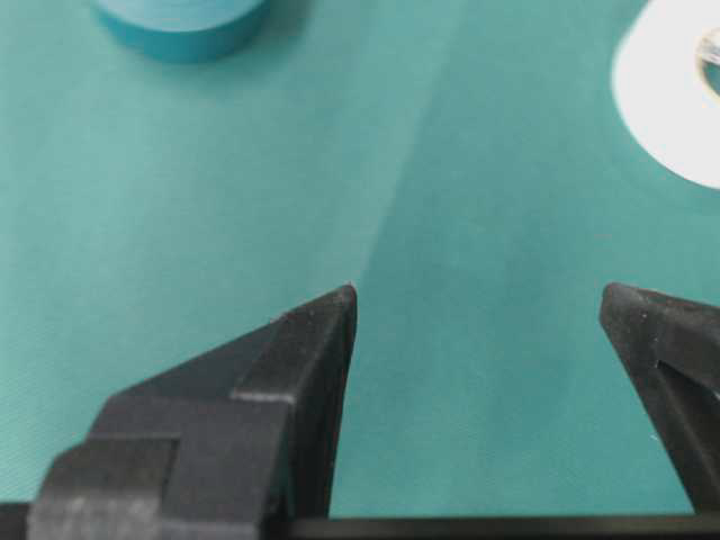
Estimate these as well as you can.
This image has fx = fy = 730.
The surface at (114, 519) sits 7.0 centimeters from the camera.
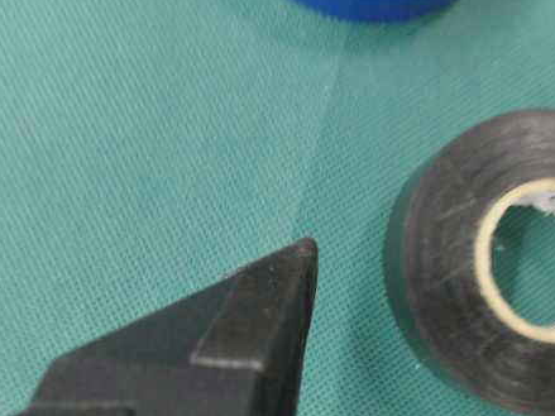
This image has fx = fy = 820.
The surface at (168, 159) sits 19.3 centimeters from the camera.
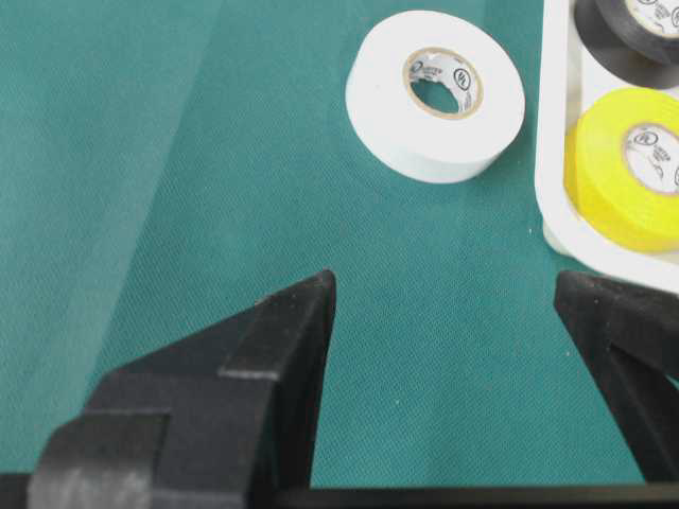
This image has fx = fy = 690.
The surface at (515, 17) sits 34.4 centimeters from the camera.
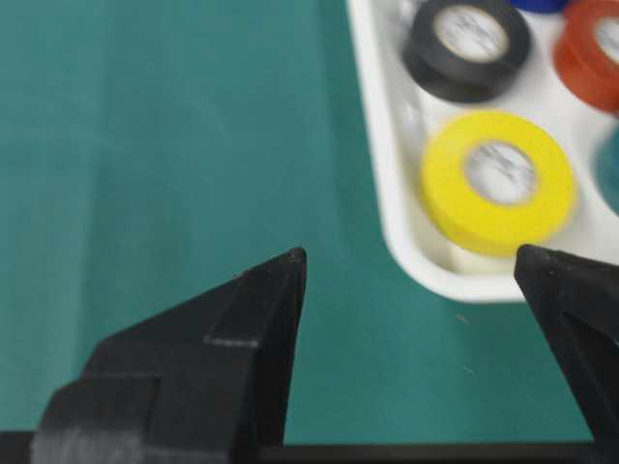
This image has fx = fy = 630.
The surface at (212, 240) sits 30.5 centimeters from the camera.
